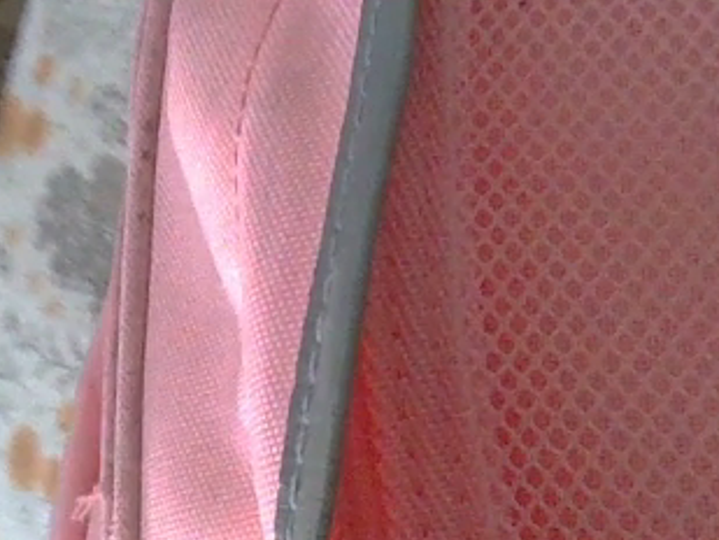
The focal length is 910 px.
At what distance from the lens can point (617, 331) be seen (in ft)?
0.360

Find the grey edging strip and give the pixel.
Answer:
(338, 320)

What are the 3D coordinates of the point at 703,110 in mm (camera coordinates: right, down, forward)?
(41, -19, 113)

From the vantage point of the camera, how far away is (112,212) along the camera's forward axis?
0.492m

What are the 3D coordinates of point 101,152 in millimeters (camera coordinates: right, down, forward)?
(-146, -66, 510)

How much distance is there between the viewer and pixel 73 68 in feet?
1.777

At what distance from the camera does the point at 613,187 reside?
11.2 centimetres

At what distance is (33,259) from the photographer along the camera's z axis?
0.546m

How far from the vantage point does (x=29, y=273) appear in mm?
546

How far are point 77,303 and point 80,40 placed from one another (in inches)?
6.31

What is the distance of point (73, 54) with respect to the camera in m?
0.544

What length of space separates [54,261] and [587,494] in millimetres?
471

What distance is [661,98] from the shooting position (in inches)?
4.47

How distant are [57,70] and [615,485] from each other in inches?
20.40
